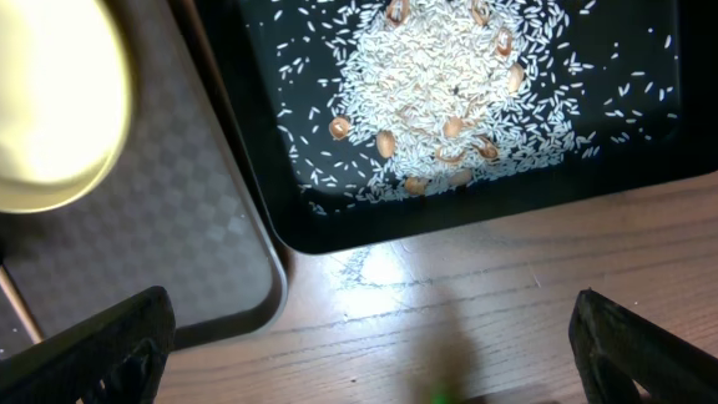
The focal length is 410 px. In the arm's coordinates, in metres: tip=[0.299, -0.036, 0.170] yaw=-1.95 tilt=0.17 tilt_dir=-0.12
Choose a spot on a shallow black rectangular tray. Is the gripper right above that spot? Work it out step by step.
Shallow black rectangular tray: pixel (714, 10)
Spot straight below the gripper: (379, 159)
Offset right in the image ≈ 0.178 m
Offset up in the image ≈ 0.089 m
Image right, in the arm's axes = (cos(yaw), sin(yaw)) = (cos(-1.95), sin(-1.95)) = (-0.370, -0.929)
Image up, in the arm's axes = (-sin(yaw), cos(yaw)) = (0.929, -0.370)
Move = offset right × image right + offset up × image up = 0.178 × (-0.370, -0.929) + 0.089 × (0.929, -0.370) = (0.017, -0.198) m
Target = tip + move = (0.299, -0.036) + (0.017, -0.198) = (0.316, -0.234) m
Distance to move = √(0.017² + (-0.198)²) = 0.199 m
Lined up (within 0.02 m)? 0.199 ≥ 0.02, so no
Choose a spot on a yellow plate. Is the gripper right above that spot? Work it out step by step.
Yellow plate: pixel (50, 61)
Spot straight below the gripper: (379, 159)
Offset right in the image ≈ -0.217 m
Offset up in the image ≈ 0.063 m
Image right, in the arm's axes = (cos(yaw), sin(yaw)) = (cos(-1.95), sin(-1.95)) = (-0.370, -0.929)
Image up, in the arm's axes = (-sin(yaw), cos(yaw)) = (0.929, -0.370)
Move = offset right × image right + offset up × image up = -0.217 × (-0.370, -0.929) + 0.063 × (0.929, -0.370) = (0.139, 0.178) m
Target = tip + move = (0.299, -0.036) + (0.139, 0.178) = (0.438, 0.142) m
Distance to move = √(0.139² + 0.178²) = 0.226 m
Lined up (within 0.02 m)? 0.226 ≥ 0.02, so no
